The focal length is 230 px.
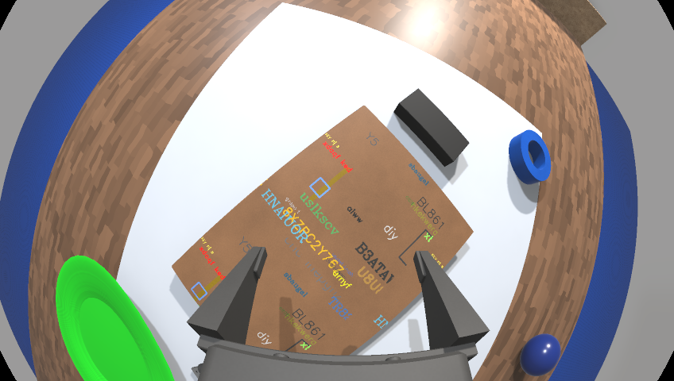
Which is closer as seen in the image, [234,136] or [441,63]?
[234,136]

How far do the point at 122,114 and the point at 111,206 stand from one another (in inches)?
4.01

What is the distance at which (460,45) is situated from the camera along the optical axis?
215 mm

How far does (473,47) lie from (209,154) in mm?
318

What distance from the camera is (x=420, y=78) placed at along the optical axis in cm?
19.7

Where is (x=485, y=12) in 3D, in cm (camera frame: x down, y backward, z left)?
(-29.2, -24.4, -24.2)

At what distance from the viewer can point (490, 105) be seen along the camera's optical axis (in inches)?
7.91

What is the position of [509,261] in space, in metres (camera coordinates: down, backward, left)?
(0.068, -0.171, -0.163)

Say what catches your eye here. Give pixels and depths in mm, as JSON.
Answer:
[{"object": "block", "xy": [431, 127], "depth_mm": 170}, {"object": "ball", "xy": [537, 352], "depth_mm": 125}, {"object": "book", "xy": [331, 240], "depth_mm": 151}]

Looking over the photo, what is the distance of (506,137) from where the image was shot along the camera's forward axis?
0.195 meters

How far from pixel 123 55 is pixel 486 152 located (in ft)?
1.518

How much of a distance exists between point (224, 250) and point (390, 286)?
0.117 meters

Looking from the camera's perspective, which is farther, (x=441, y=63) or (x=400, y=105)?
(x=441, y=63)

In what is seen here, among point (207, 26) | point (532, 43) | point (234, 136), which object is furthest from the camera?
point (532, 43)

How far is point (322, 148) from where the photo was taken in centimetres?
16.2

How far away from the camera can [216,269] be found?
5.53 inches

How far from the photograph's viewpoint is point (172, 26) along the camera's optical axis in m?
0.193

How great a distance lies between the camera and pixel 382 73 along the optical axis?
0.637ft
